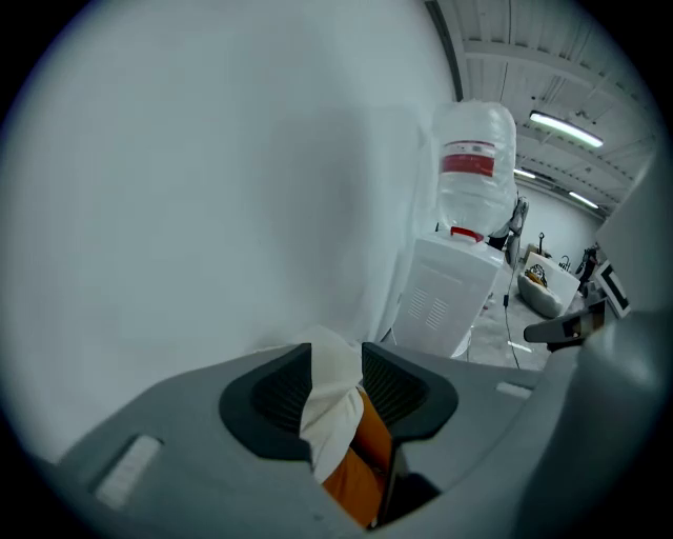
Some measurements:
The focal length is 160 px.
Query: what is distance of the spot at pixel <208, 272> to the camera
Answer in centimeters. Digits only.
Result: 13.4
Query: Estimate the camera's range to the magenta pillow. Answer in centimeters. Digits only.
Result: not in this picture
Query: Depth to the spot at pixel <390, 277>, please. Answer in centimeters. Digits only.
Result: 60.9
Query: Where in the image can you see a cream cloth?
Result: <333, 393>
